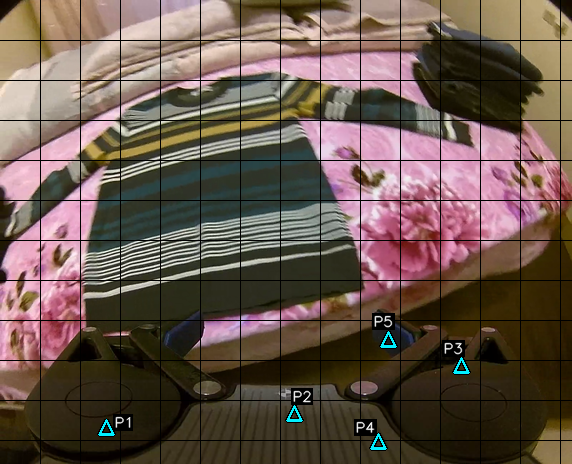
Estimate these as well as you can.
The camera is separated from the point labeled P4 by 3.8cm.
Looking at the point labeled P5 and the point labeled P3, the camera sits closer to the point labeled P3.
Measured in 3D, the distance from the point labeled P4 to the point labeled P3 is 3.5cm.
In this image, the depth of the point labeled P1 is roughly 3.6cm.
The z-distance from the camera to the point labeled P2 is 4.7cm.
